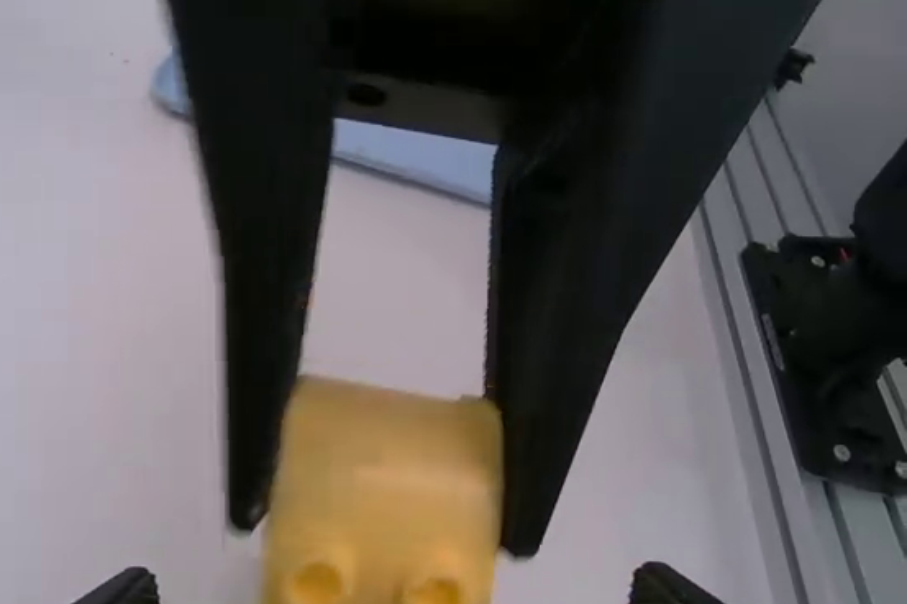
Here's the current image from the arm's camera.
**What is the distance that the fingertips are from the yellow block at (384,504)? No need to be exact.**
2 cm.

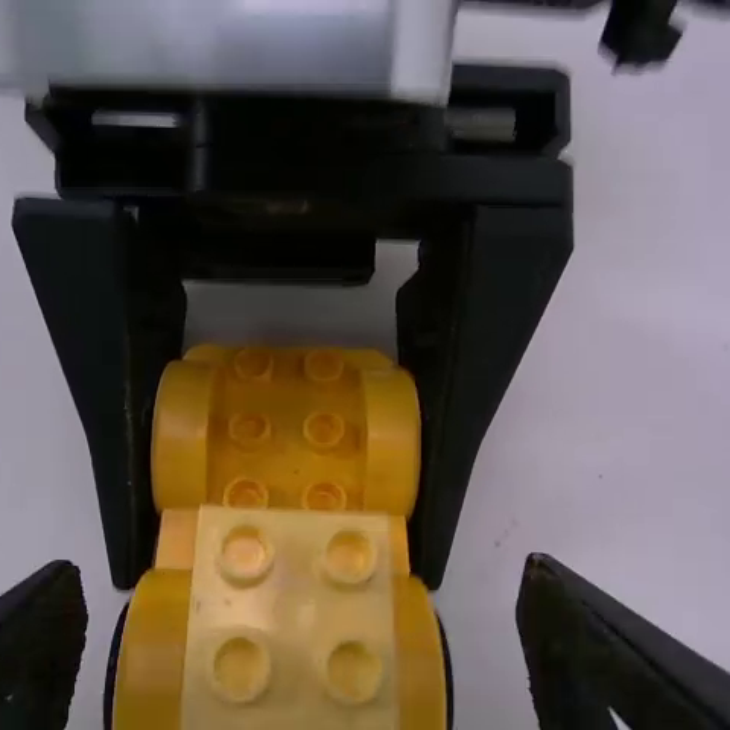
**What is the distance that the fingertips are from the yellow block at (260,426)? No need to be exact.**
4 cm.

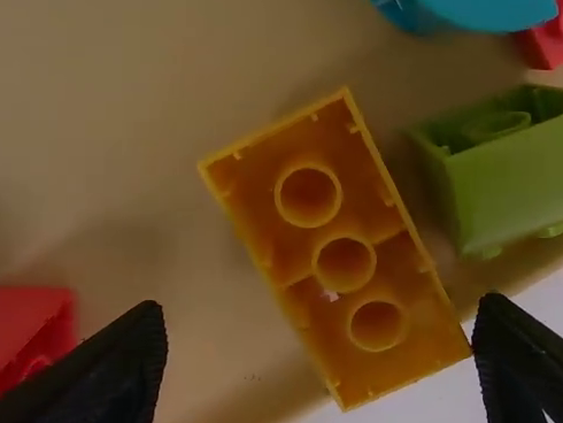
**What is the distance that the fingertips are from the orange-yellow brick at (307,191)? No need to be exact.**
3 cm.

